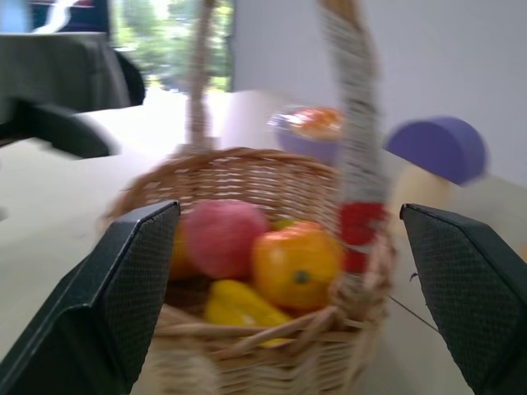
Please work out how wide the pink fruit is. In m, please.
0.049 m
Do you think the pink fruit or the basket is closer to the camera?
The basket
Q: distance between the pink fruit seen at (222, 228) and the basket seen at (196, 357)? In m, please.
0.090 m
